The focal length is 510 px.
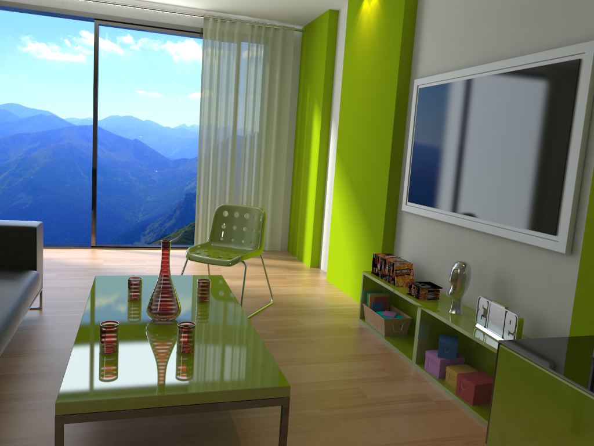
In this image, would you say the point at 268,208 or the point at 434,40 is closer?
the point at 434,40

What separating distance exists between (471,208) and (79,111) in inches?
397

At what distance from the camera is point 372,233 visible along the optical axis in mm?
4073

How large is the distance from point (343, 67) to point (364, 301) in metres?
2.21

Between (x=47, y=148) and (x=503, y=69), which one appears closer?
(x=503, y=69)

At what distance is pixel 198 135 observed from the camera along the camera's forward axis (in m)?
11.7

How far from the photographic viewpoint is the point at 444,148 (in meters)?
3.27

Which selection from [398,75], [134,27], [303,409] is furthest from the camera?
[134,27]

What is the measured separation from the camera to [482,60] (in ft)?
9.74

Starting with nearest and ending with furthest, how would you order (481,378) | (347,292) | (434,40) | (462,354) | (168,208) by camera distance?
(481,378), (462,354), (434,40), (347,292), (168,208)

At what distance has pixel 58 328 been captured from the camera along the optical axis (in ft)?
10.7

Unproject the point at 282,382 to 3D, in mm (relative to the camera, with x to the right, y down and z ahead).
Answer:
(-56, 604, 1953)

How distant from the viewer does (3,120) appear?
10360mm

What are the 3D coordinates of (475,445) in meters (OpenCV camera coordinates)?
(0.78, 0.97, 2.25)

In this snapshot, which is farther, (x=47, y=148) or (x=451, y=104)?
(x=47, y=148)

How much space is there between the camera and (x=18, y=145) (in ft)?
34.7

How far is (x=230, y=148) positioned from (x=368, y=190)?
2198 mm

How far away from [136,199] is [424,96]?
9.34m

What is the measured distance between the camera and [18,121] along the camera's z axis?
10.5 m

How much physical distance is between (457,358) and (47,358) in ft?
7.46

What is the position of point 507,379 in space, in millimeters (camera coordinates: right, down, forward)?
(749, 555, 1827)

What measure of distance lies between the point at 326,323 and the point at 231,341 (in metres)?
1.49

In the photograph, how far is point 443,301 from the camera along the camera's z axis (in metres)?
3.11
